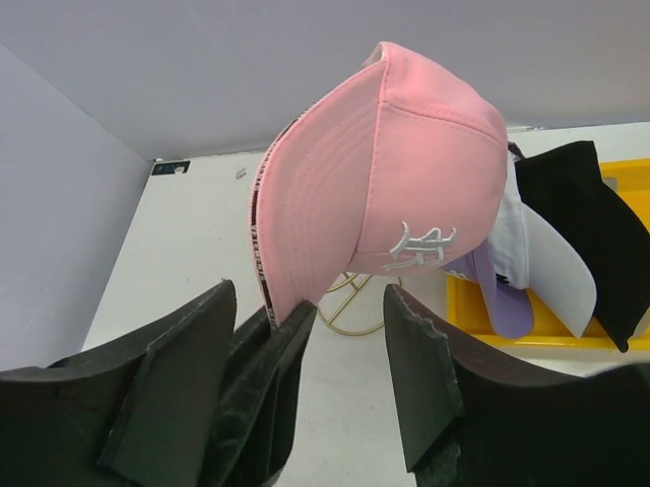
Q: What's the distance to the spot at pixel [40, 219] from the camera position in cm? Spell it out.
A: Seventy-seven centimetres.
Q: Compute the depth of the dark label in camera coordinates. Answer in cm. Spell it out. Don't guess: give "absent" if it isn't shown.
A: Ninety-four centimetres.
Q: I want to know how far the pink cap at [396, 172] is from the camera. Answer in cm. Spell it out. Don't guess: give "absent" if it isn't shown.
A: Twenty-two centimetres.
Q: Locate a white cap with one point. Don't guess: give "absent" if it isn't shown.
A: [548, 274]
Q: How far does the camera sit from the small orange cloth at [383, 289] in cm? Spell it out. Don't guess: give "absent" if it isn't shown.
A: absent
